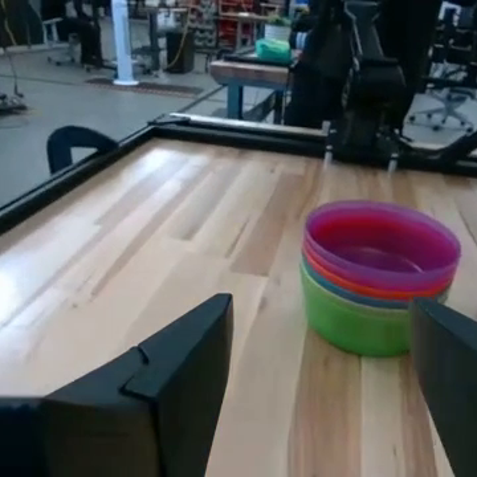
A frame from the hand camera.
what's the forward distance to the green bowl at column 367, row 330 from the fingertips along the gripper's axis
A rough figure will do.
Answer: approximately 17 centimetres
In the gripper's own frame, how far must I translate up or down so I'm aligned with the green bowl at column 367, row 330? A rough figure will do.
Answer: down: 11 centimetres
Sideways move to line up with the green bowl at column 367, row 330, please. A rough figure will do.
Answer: right: 5 centimetres
